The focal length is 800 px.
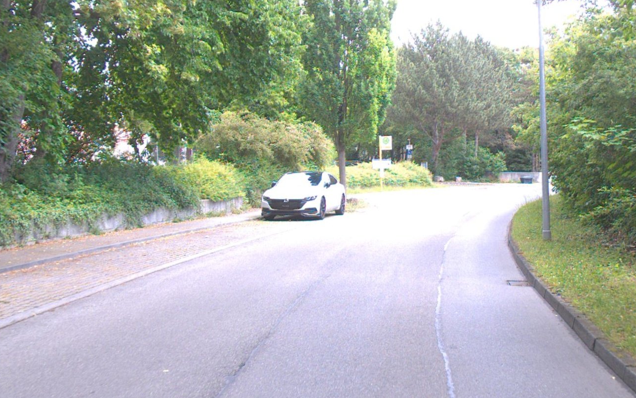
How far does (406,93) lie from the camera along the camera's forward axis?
7000 centimetres

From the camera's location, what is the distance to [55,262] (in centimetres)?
1316

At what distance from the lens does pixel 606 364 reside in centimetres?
632

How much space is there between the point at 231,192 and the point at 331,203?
10.9ft

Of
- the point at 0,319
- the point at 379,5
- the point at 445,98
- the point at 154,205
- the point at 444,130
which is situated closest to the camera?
the point at 0,319

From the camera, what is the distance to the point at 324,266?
42.2 feet

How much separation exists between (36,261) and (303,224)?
10380 mm

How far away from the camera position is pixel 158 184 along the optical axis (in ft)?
70.1

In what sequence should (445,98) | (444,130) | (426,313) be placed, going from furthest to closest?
(444,130)
(445,98)
(426,313)

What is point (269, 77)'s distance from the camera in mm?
22003

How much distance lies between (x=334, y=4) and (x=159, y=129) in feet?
28.1

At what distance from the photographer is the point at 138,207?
20.0 meters

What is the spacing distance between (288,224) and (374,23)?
10800 millimetres

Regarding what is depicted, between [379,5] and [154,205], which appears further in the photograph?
[379,5]

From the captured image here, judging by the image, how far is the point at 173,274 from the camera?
11809mm

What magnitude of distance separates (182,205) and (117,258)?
29.1 feet

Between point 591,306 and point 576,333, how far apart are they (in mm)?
613

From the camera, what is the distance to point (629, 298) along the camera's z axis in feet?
27.0

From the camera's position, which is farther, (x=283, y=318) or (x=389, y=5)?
(x=389, y=5)

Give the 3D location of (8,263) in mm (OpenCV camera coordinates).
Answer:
(-4665, 922, 12427)

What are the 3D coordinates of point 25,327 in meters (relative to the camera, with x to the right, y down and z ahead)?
(-2.77, 1.16, 7.82)

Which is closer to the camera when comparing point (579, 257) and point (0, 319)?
point (0, 319)

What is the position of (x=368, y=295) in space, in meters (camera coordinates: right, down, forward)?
(0.62, 1.14, 9.86)
